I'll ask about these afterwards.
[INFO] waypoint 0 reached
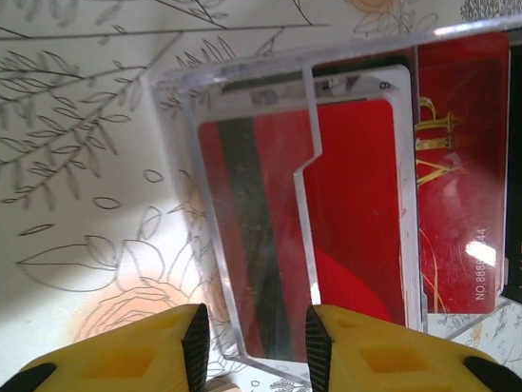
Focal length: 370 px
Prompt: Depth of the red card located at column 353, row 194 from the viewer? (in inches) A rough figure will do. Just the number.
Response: 4

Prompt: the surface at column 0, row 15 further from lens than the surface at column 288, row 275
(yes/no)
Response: no

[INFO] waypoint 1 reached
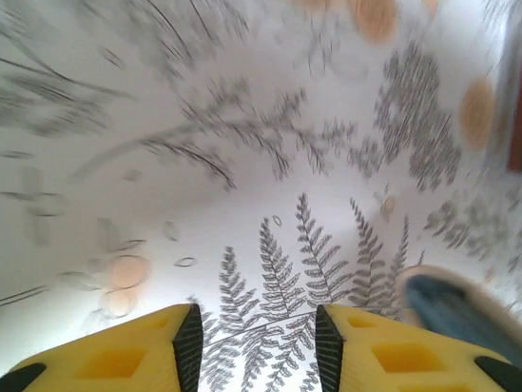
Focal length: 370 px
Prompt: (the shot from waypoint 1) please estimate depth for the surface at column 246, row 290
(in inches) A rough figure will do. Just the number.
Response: 6

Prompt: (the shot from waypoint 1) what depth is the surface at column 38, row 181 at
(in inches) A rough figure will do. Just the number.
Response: 4

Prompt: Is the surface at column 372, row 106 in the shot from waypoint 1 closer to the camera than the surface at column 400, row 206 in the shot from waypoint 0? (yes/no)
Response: no

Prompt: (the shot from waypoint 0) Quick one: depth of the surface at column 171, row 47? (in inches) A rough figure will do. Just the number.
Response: 4

